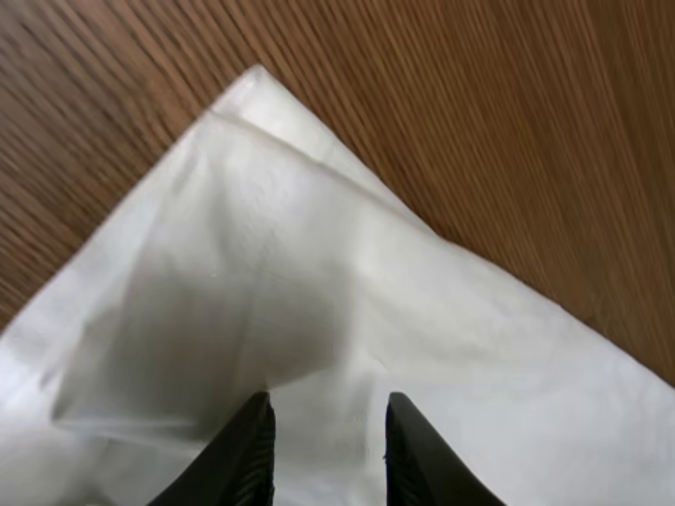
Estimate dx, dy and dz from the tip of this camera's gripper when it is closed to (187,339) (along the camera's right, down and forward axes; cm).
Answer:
(-3.7, -1.2, 2.3)

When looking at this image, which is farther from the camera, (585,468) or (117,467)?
(585,468)

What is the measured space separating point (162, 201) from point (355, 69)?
60 mm

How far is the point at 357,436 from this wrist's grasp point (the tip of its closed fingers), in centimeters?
6.5

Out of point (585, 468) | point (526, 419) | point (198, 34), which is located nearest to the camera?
point (198, 34)

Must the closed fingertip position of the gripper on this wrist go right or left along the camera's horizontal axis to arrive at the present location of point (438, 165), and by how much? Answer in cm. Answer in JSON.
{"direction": "right", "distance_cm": 3.2}

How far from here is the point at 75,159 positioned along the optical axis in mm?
96

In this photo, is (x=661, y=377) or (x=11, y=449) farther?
(x=661, y=377)

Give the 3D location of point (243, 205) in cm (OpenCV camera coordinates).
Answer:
(-2.4, -1.2, 11.5)

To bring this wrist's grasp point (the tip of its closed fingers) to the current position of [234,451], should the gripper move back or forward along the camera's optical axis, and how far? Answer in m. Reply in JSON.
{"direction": "back", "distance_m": 0.028}

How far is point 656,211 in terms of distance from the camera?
0.197 metres

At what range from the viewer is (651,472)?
0.253 metres

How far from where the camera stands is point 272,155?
0.372 ft

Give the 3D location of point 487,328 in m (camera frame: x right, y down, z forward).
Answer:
(0.053, 0.026, 0.160)

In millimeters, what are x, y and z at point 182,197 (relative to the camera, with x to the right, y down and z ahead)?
(-37, -13, 108)

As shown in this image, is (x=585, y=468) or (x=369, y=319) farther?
(x=585, y=468)

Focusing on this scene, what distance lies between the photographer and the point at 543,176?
16.0cm

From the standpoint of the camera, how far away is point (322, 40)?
114 millimetres

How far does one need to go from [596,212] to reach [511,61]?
75 mm

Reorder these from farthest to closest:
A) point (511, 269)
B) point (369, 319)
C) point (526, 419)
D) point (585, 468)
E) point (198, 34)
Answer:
point (585, 468), point (526, 419), point (511, 269), point (369, 319), point (198, 34)

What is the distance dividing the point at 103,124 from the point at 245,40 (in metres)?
0.037

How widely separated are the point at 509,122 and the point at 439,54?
0.035 m

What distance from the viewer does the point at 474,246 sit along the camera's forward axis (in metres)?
0.154

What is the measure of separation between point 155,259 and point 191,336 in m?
0.023

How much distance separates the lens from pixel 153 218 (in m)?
0.106

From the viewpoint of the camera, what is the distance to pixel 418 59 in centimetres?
12.7
